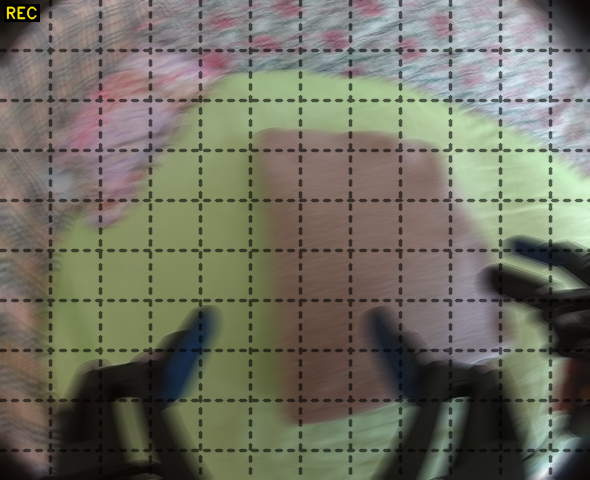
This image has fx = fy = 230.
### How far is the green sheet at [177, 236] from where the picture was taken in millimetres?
From the viewpoint of this photo, the green sheet at [177, 236] is 248 mm away.

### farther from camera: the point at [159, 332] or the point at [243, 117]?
As for the point at [159, 332] and the point at [243, 117], the farther away is the point at [243, 117].

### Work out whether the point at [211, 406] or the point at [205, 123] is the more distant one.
Comparing the point at [211, 406] with the point at [205, 123], the object at greater depth is the point at [205, 123].

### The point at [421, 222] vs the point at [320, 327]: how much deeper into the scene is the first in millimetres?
Depth-wise, the point at [421, 222] exceeds the point at [320, 327] by 31 mm.

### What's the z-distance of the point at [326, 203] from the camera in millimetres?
Measured from the camera, the point at [326, 203] is 183 mm away.

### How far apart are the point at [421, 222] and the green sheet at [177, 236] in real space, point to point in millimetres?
The real-world distance between the point at [421, 222] and the green sheet at [177, 236] is approximately 260 mm.

